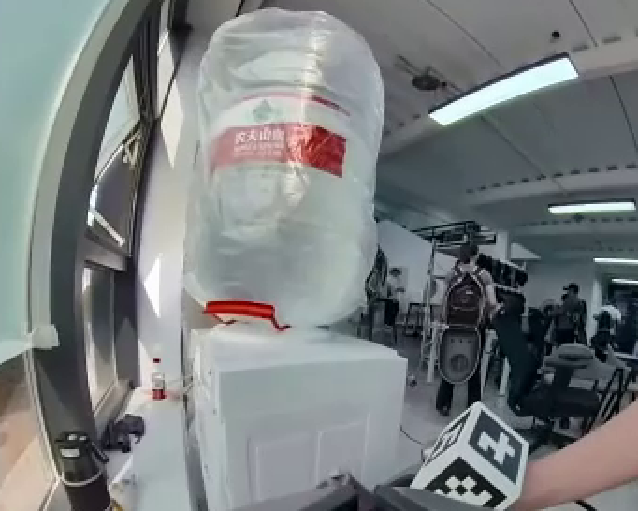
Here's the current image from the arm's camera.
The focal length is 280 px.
Is the point at 494,199 or the point at 255,118 the nearer one? Use a full sentence.

Measured from the camera, the closer of the point at 494,199 and the point at 255,118 is the point at 255,118.

What distance is there between the point at 509,403 and the point at 255,118? Use a full sentence.

From the point at 509,403 to the point at 255,118 it is 2.094 meters.

Straight-line distance, the point at 358,283 to the point at 367,481? Use a full sentence.

The distance from the point at 358,283 to the point at 367,481 is 0.311 meters.

If I'm looking through this camera, how far away is the point at 564,476? Use a full sentence.

The camera depth at the point at 564,476 is 0.142 meters.

how far apart the point at 601,189 and the point at 564,476
Use a full sentence.

The point at 601,189 and the point at 564,476 sit about 4.233 meters from each other.

What distance is the point at 367,481 from the camera at? Use a full sentence.

The range from the camera to the point at 367,481 is 0.332 meters.

Guess how far the point at 509,403 is from the lens. Use a full sentence.

The point at 509,403 is at a depth of 1.469 meters.

Range to the point at 358,283? Use a full sentence.

The point at 358,283 appears at a camera distance of 0.422 meters.

